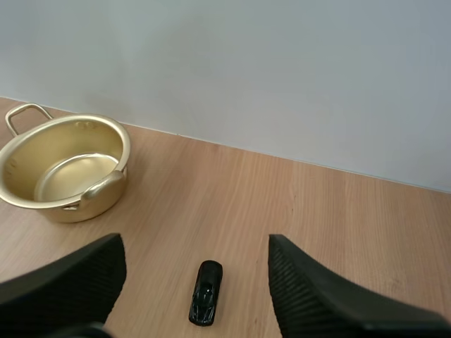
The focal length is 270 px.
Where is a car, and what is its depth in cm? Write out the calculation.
Pixel: (205, 292)
Edge pixels: (194, 290), (218, 295)
Size in pixels = sqrt((218 - 194)^2 + (295 - 290)^2) = 25 px
Actual size ≈ 2.7 cm
Distance = focal length * actual size / size in pixels = 270 * 2.7 / 25 = 29.2 cm
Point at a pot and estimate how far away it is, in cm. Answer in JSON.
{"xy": [64, 167], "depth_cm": 40.9}
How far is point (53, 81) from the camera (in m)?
0.468
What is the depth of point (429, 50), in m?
0.282
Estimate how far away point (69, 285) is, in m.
0.078
